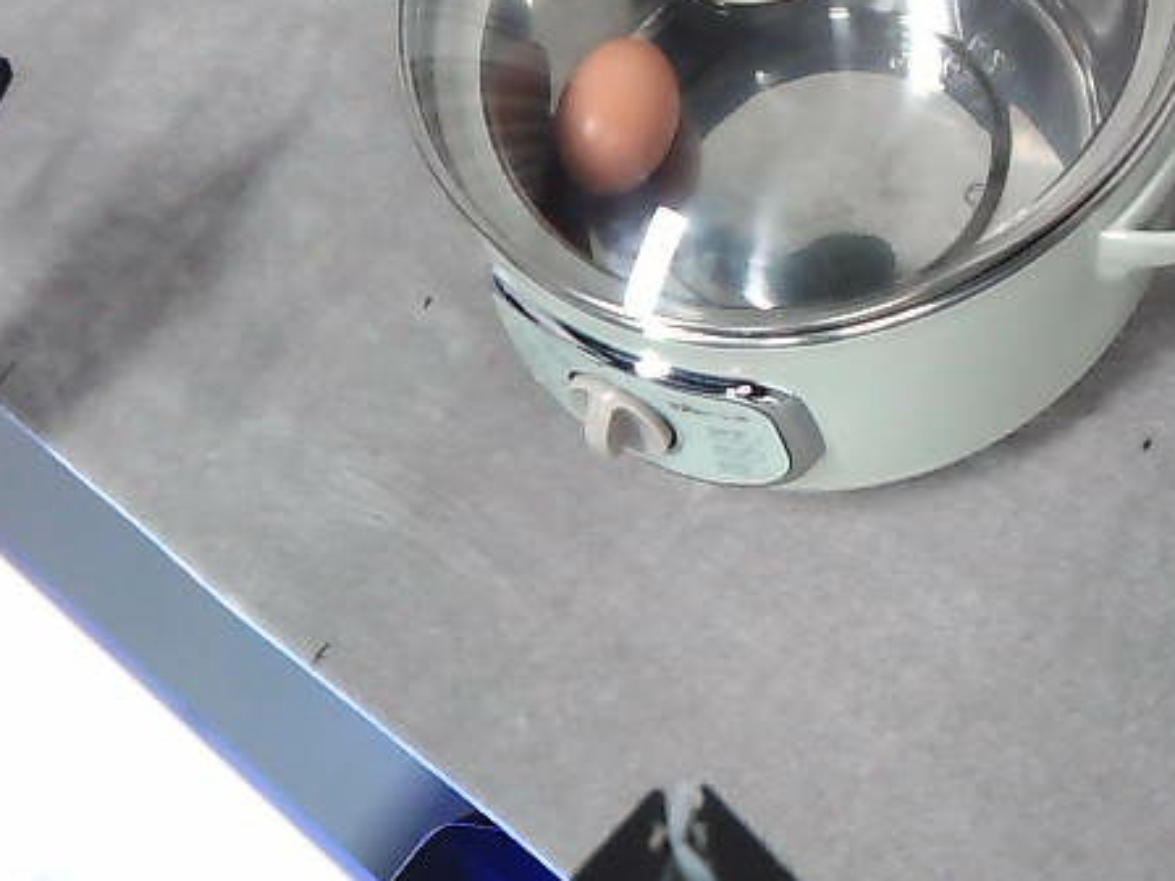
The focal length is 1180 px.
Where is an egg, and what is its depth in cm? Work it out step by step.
Location: (617, 116)
Edge pixels: (557, 115), (680, 115)
Apparent span = 680 − 557 = 123 px
Real span ≈ 4.5 cm
Depth = focal length × real span ÷ apparent span = 1180 × 4.5 ÷ 123 = 43.2 cm
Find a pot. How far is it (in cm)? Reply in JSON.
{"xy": [890, 239], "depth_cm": 43.4}
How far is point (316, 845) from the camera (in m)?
0.453
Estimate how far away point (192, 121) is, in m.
0.574
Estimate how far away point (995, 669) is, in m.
0.424
